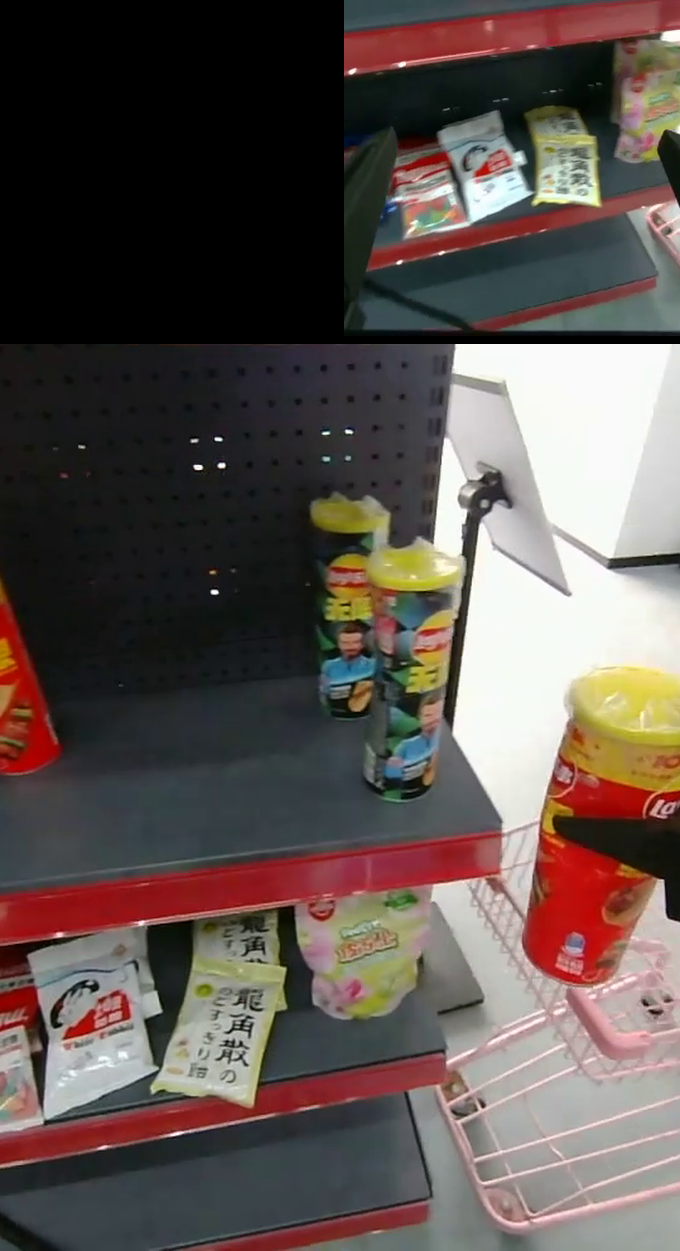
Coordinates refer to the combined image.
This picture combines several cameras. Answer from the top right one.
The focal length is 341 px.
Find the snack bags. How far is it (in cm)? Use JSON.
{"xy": [480, 160], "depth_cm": 69.9}
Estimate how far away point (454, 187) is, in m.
0.670
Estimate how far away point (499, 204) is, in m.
0.666
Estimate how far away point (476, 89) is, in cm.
77.7
